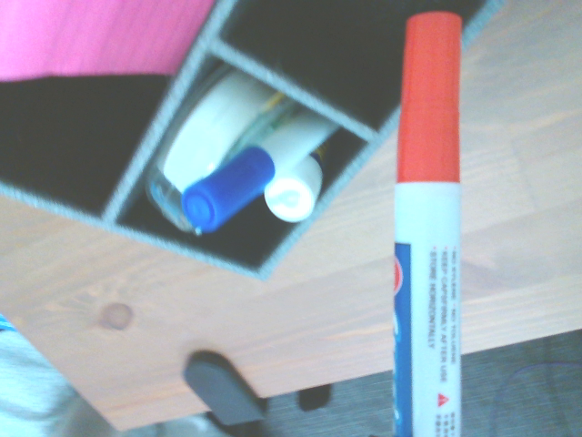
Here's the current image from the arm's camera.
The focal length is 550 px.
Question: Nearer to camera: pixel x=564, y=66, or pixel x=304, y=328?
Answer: pixel x=564, y=66

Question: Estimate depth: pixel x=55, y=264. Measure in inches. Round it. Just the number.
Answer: 15

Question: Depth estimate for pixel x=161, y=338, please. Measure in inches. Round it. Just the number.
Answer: 16

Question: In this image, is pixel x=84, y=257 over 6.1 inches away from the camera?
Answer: Yes

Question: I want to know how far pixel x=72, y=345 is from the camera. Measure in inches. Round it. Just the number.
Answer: 16

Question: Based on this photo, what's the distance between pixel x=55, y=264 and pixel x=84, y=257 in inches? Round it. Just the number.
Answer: 1

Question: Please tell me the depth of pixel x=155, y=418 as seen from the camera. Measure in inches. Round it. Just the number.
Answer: 17

